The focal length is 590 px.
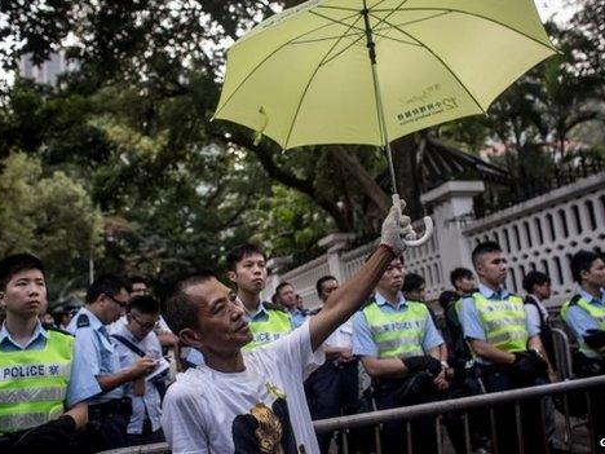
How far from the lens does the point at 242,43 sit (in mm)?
2829

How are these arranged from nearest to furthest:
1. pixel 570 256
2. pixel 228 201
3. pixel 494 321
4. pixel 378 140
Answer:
pixel 378 140
pixel 494 321
pixel 570 256
pixel 228 201

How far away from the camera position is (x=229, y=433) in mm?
2175

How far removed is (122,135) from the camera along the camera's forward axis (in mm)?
23181

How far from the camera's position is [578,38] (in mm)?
12926

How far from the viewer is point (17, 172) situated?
22.0 m

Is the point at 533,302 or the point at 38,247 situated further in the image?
the point at 38,247

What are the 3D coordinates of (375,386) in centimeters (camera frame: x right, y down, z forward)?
(59, 128, 479)

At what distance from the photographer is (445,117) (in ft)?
10.1

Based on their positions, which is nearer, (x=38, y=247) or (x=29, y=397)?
(x=29, y=397)

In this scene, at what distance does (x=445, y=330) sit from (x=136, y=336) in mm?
3627

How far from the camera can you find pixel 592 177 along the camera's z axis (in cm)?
657

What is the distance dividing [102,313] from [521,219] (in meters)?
5.39

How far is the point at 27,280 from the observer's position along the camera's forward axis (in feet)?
11.0

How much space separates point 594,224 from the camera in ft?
22.2

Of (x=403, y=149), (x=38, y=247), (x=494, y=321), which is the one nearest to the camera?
(x=494, y=321)

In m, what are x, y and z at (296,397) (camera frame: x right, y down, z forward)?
(-0.02, 0.70, 2.44)

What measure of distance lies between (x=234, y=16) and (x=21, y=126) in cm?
431

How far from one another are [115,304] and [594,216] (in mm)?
5205

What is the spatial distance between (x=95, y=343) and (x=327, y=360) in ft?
7.57

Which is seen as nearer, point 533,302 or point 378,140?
point 378,140

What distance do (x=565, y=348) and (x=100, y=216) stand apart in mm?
26240

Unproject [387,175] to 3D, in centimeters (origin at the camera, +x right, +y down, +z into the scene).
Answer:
(215, -132, 1519)
